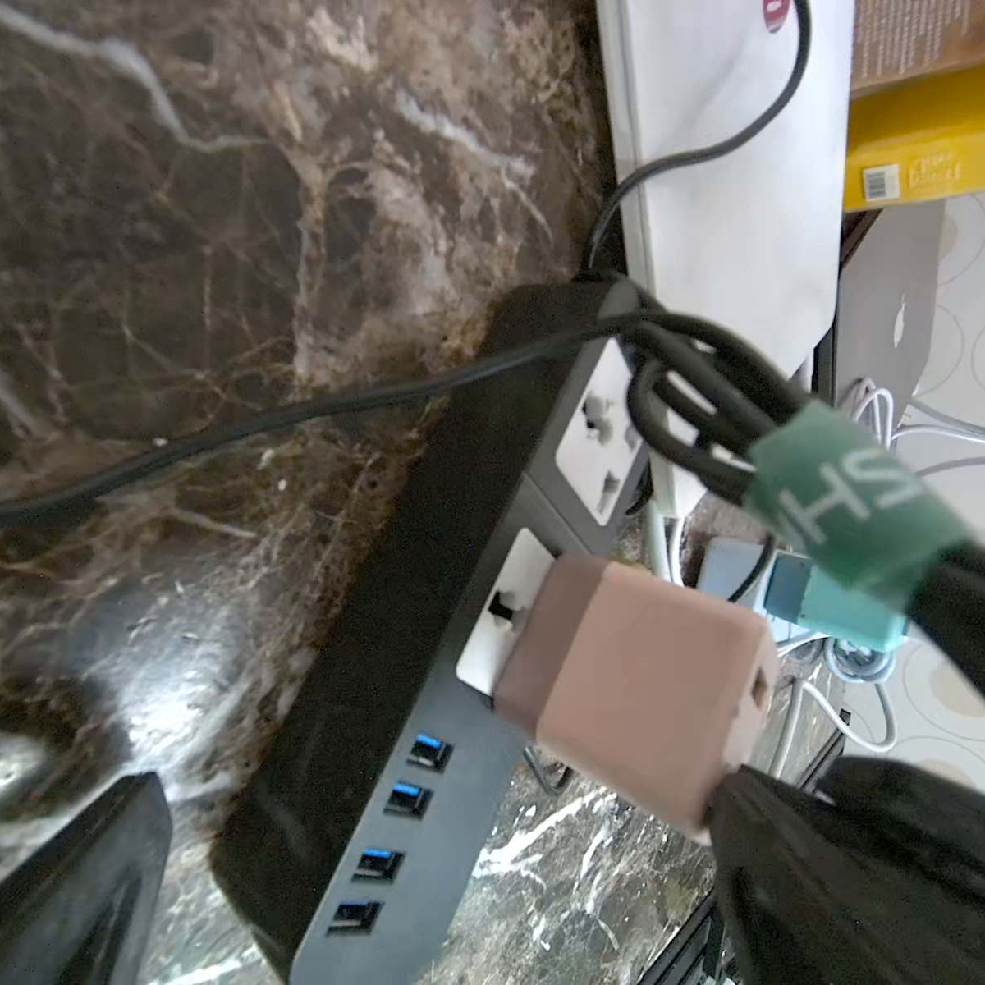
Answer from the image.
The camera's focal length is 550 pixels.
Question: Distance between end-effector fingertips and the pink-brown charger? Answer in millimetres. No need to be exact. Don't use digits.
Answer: forty-three millimetres

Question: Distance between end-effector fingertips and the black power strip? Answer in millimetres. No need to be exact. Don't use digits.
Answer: forty-eight millimetres

